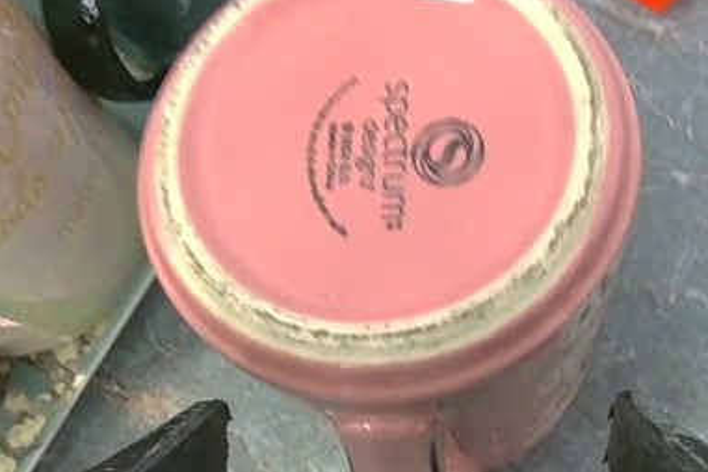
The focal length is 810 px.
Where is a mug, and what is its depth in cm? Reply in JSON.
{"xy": [387, 201], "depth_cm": 13.0}
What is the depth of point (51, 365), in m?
0.246
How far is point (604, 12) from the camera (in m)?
0.267
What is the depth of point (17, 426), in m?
0.242
